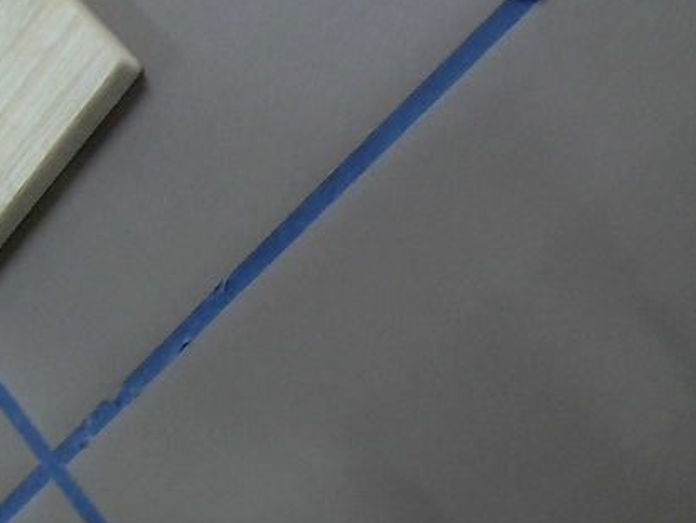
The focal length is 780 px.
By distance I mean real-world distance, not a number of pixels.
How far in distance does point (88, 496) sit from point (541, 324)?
0.764 feet

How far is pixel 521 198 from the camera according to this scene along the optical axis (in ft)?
1.04

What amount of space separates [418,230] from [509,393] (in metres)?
0.08

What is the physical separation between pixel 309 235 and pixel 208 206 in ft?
0.17

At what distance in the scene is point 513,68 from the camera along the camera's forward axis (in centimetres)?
31.8

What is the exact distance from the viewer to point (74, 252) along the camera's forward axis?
37.8cm

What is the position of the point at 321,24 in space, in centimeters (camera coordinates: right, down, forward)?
(-1.2, -10.3, 34.1)

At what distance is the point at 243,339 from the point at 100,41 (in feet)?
0.50

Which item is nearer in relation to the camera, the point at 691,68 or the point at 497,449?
the point at 691,68

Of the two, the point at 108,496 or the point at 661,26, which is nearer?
the point at 661,26

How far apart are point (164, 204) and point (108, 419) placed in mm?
108

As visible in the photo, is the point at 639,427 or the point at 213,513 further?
the point at 213,513

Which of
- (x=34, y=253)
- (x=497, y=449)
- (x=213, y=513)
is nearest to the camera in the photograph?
(x=497, y=449)

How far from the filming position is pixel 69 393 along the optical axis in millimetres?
379

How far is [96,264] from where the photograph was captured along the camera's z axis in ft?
1.23

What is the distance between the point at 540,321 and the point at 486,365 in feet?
0.09

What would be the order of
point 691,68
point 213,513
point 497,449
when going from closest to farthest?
point 691,68 → point 497,449 → point 213,513

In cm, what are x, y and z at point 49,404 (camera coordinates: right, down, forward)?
(-14.9, 7.1, 38.3)

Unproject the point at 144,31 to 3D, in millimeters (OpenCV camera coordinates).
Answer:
(-96, -108, 366)

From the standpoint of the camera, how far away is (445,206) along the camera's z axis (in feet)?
1.07

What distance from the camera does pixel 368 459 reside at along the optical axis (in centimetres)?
33.6

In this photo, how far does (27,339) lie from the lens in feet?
1.27

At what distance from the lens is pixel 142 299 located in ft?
1.21
